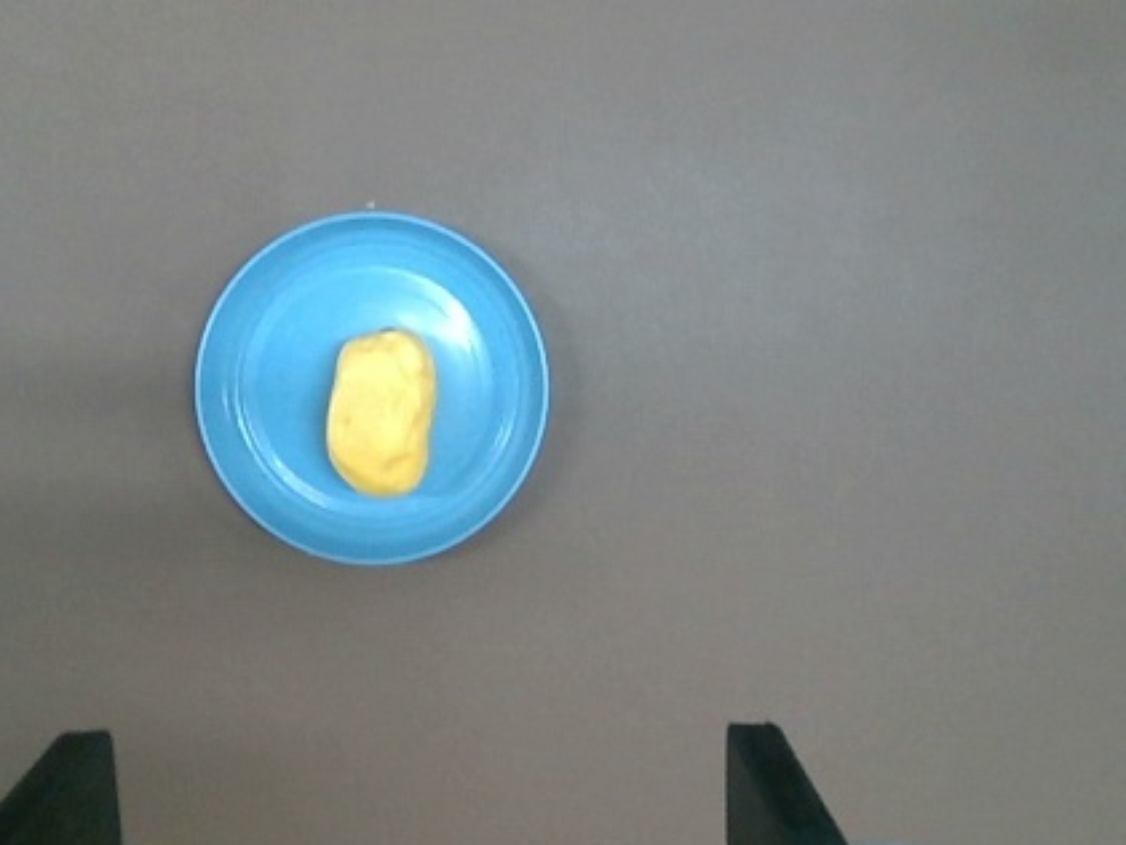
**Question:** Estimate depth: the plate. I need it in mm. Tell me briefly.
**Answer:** Estimated at 589 millimeters.

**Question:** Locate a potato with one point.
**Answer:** <383, 413>

